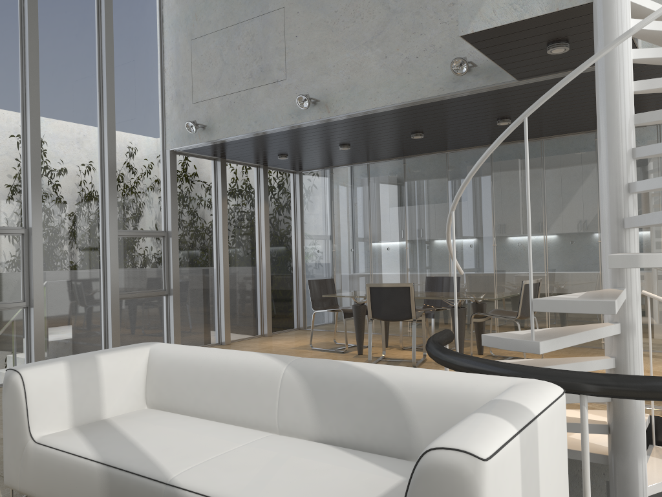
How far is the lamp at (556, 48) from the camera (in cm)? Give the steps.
Opposite edges: (546, 49), (569, 46)
Actual size ≈ 16.9 cm
Size in pixels = √((569 − 546)² + (49 − 46)²) = 23 px
Focal length ≈ 570 px
Distance = focal length × actual size / size in pixels = 570 × 16.9 / 23 = 418.8 cm
